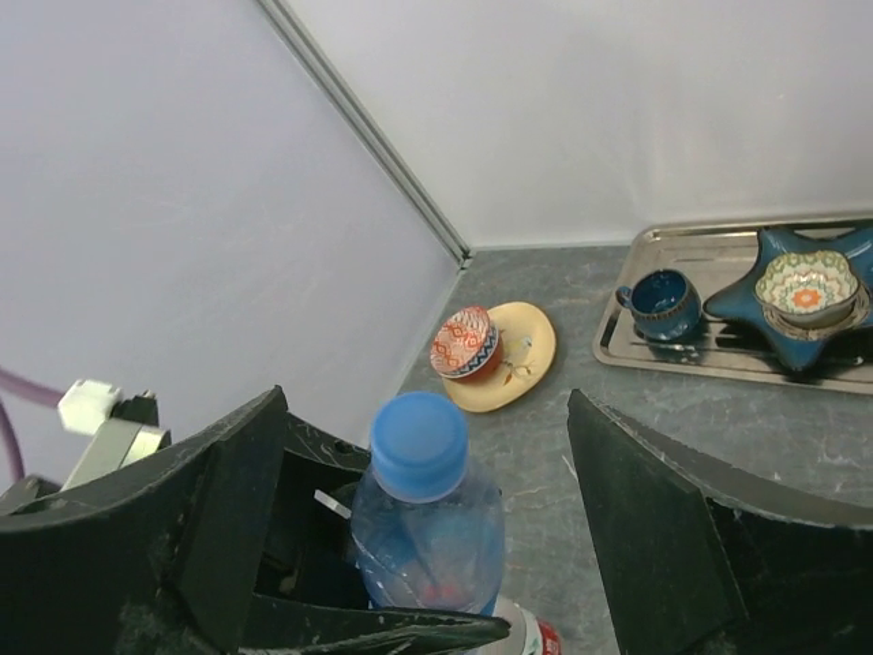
1. Does the blue cap at column 419, row 444 need a bigger clear spot on the shelf than the bottle at column 428, row 504 before the robot sets it down?
No.
2. A tally swapped the sizes of the two items. Which item, the blue cap at column 419, row 444 or the bottle at column 428, row 504, did it record as the small one?
The bottle.
